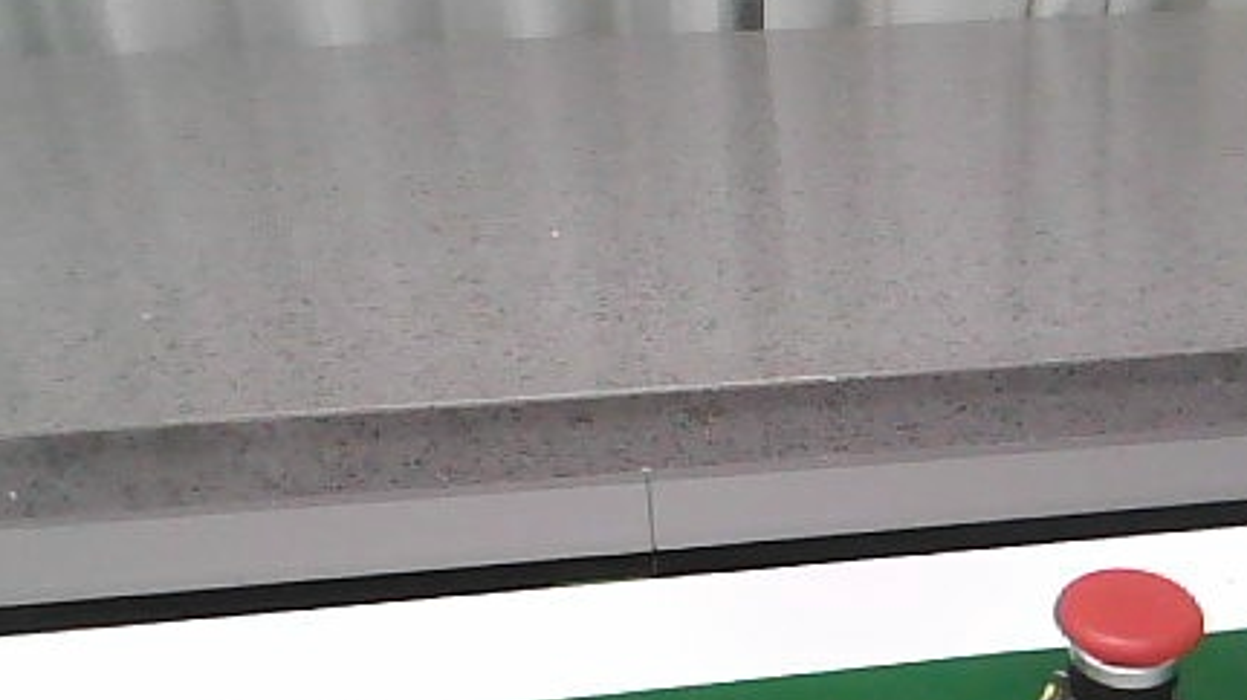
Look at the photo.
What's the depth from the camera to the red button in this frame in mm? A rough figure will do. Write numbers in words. three hundred sixty-four millimetres
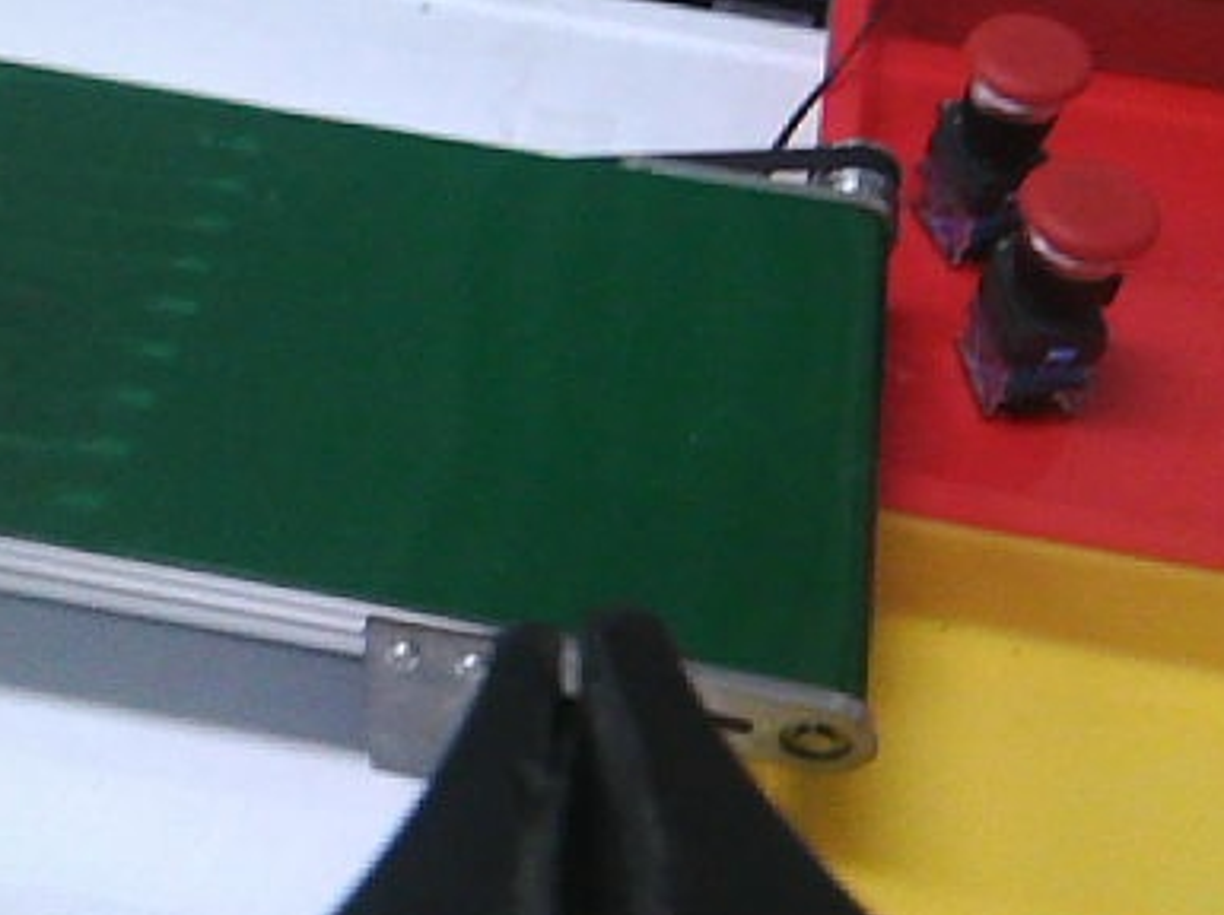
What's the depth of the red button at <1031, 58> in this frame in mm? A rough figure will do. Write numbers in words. four hundred seventy millimetres
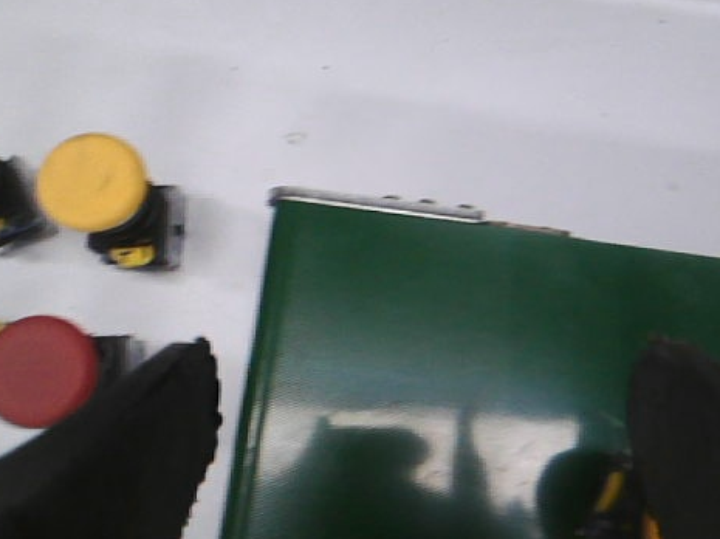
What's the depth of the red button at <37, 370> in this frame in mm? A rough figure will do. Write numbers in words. two hundred fifty-two millimetres
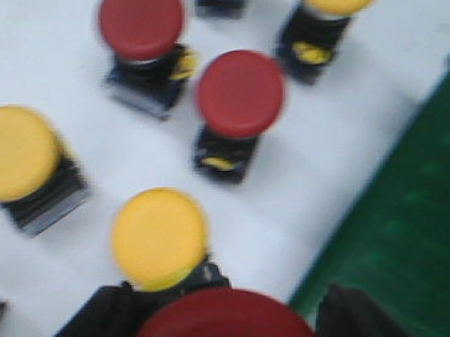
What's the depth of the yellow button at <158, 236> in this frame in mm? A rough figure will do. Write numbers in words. two hundred thirty-two millimetres
